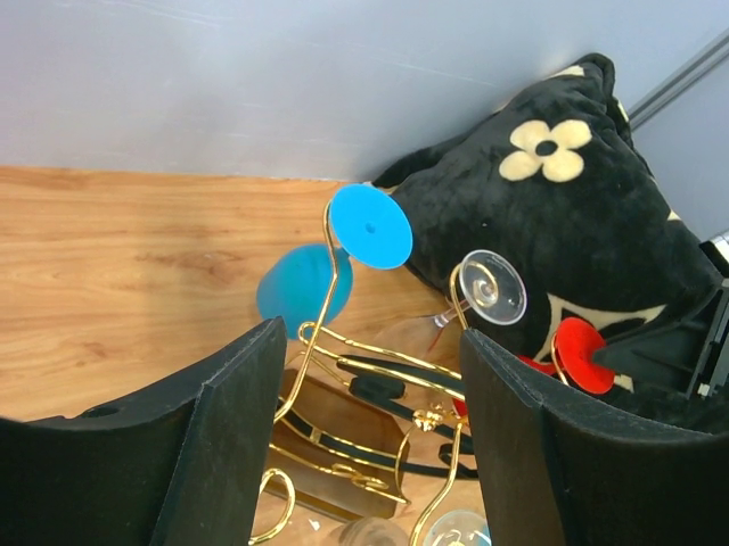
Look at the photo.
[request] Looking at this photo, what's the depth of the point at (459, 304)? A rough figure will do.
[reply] Around 38 cm
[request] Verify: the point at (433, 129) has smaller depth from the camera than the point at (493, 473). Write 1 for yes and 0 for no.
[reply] 0
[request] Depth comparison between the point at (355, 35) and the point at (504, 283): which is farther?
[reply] The point at (355, 35)
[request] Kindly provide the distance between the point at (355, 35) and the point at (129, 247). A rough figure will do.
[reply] Around 37 cm
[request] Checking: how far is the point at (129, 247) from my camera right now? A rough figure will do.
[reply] Around 54 cm
